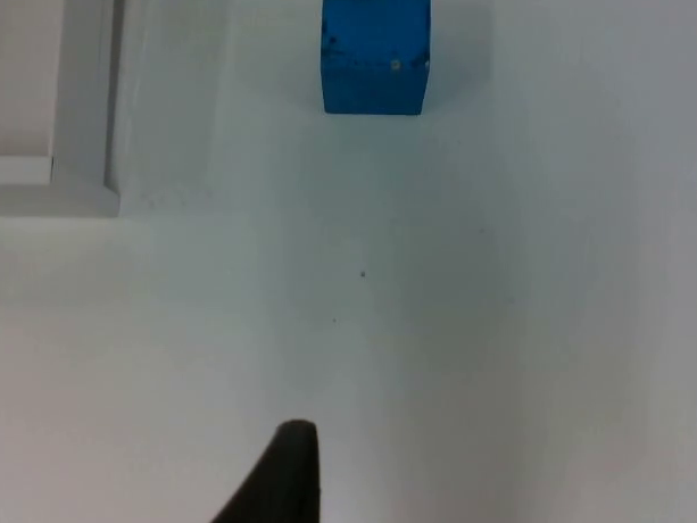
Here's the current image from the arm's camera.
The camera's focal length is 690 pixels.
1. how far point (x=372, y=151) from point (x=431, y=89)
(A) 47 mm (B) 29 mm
A
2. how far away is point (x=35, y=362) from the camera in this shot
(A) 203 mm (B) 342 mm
B
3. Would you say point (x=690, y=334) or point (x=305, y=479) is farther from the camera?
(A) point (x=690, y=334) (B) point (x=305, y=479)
A
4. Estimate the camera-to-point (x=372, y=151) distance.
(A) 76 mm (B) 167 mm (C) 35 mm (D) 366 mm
D
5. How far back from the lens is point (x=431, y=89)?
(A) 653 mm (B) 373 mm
B
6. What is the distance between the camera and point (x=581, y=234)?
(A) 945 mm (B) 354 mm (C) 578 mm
B
